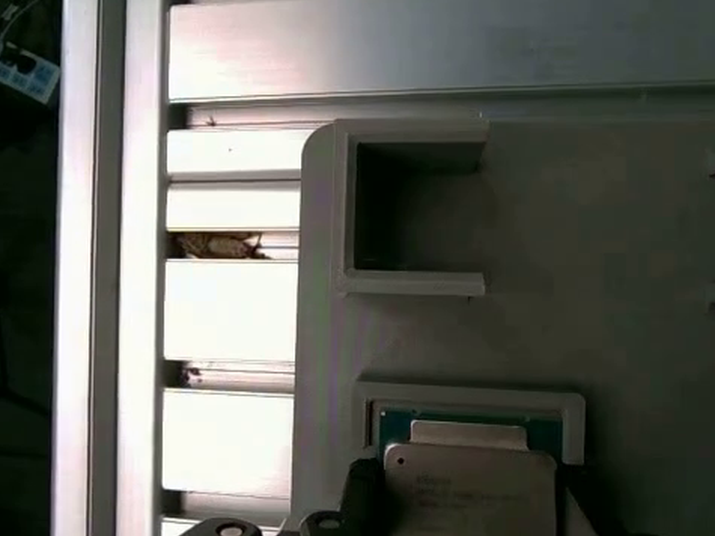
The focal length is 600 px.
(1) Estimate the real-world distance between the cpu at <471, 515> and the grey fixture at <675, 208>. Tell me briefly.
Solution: 89 millimetres
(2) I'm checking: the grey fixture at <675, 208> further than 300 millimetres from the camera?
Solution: nope
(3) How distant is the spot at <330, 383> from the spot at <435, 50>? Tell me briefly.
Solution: Straight line: 97 millimetres.
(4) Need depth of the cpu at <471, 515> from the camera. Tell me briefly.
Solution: Approximately 136 millimetres.
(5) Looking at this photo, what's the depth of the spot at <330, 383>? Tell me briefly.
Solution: Looks like 161 millimetres.
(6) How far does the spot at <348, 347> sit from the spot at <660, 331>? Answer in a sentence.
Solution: It's about 77 millimetres.
